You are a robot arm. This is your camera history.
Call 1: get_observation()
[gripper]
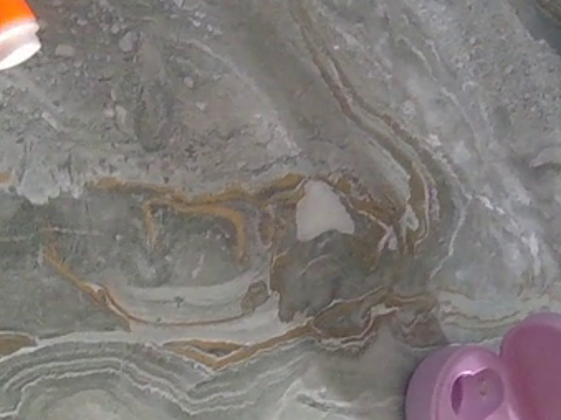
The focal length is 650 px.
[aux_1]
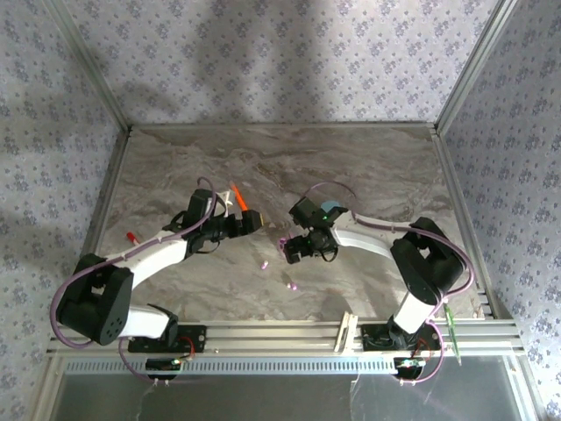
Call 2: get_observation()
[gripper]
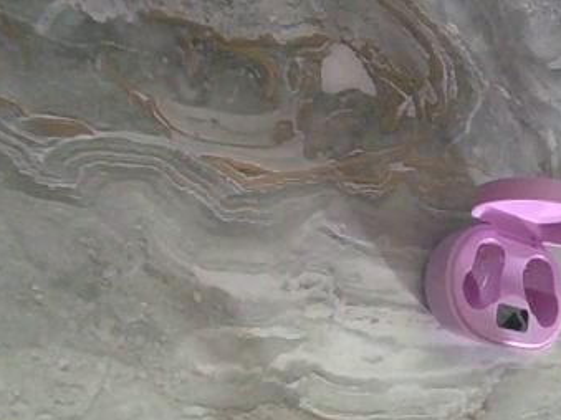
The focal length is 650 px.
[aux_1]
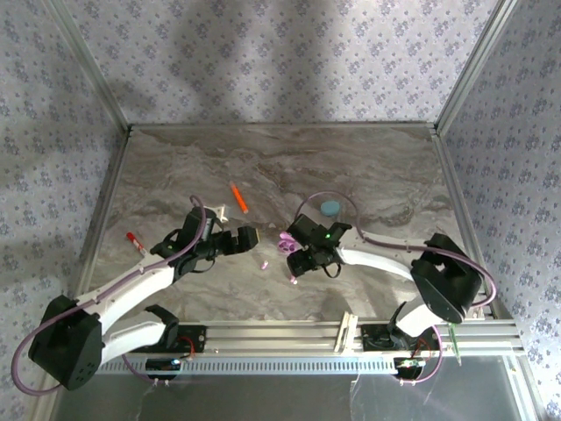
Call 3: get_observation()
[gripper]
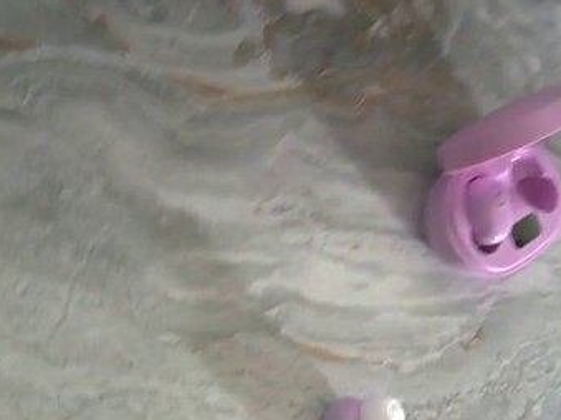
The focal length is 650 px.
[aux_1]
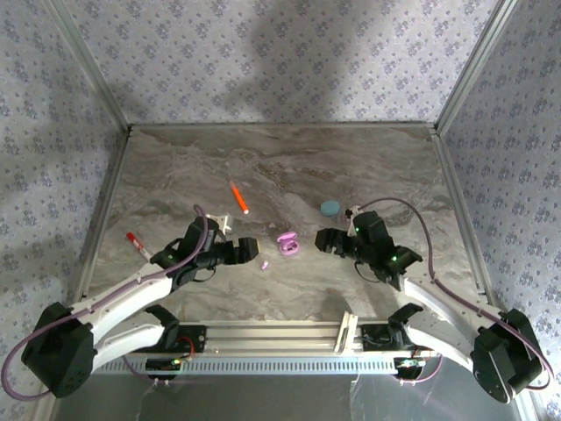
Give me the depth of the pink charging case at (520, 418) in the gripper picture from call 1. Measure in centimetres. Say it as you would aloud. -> Twenty-one centimetres.
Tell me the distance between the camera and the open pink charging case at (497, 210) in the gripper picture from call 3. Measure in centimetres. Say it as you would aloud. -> Twenty centimetres.
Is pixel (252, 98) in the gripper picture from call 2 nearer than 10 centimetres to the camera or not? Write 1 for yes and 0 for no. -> 0
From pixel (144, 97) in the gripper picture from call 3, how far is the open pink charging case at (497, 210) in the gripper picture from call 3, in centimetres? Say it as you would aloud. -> Eleven centimetres.
